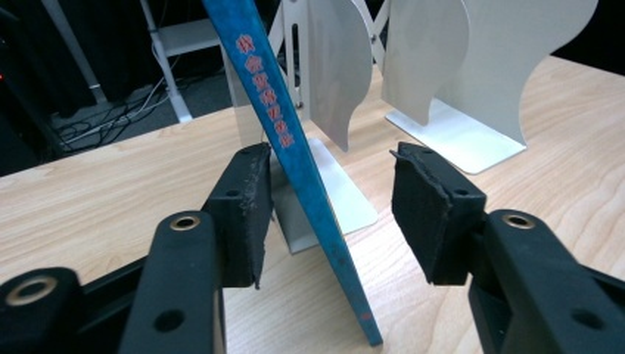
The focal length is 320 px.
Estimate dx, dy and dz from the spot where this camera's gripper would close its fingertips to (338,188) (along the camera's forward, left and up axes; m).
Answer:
(0.193, -0.014, -0.008)

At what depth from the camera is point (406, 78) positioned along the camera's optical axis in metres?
0.339

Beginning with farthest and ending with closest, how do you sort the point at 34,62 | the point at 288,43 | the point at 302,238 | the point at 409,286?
the point at 34,62 → the point at 288,43 → the point at 302,238 → the point at 409,286

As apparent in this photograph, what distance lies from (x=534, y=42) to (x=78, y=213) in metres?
0.453

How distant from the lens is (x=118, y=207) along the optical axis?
30.0 centimetres

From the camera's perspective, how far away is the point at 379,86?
0.462 m

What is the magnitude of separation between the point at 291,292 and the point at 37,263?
0.208m

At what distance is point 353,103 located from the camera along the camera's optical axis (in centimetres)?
27.3

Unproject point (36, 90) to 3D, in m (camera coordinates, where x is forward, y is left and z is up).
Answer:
(1.587, 1.383, 0.433)

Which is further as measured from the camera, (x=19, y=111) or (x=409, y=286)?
(x=19, y=111)

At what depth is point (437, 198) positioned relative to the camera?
81mm

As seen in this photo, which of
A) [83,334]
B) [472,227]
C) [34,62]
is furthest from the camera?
[34,62]

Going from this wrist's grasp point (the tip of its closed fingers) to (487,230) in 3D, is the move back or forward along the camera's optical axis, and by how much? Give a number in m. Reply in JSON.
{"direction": "back", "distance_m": 0.038}

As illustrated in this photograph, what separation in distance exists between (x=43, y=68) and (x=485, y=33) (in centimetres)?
198.5

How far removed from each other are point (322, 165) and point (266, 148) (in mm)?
223

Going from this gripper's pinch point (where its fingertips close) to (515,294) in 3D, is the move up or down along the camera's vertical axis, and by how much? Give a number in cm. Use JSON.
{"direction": "down", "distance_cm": 1.9}

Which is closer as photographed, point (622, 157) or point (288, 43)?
point (288, 43)

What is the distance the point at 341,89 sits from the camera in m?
0.286

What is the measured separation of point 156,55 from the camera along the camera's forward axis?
5.366ft

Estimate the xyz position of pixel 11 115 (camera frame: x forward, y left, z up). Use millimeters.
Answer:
(1178, 1118, 228)

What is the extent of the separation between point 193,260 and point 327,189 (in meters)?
0.244

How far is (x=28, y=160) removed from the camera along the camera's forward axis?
121.7cm

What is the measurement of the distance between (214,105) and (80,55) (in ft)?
2.378

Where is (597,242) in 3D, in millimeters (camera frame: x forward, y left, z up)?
(246, -221, -51)

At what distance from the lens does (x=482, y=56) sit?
1.133 feet

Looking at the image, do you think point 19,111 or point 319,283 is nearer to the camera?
point 319,283

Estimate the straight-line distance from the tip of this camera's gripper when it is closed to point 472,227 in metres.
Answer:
0.045
